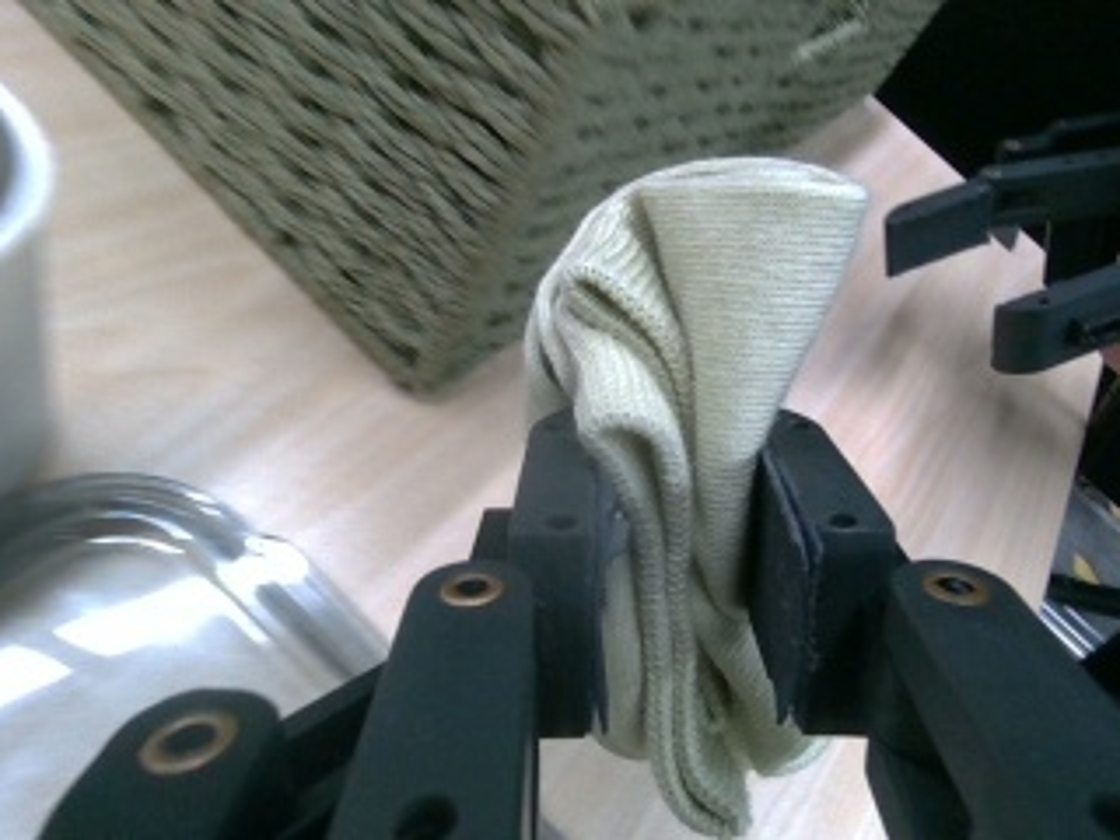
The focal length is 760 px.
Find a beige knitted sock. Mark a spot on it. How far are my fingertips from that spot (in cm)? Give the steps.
Where the fingertips would meet: at (664, 470), depth ~ 11.4 cm
Beige knitted sock: at (687, 288), depth ~ 8.9 cm
Forward = object depth - fingertip depth = 8.9 - 11.4 = -2.5 cm
Right of the fingertips ~ 0.1 cm
Down from the fingertips ~ -2.3 cm
Total distance = sqrt(forward**2 + right**2 + down**2) = sqrt((-2.5)**2 + 0.1**2 + (-2.3)**2) = 3.4 cm
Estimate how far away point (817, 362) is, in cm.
29.7
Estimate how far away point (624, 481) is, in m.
0.089
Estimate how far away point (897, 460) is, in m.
0.288
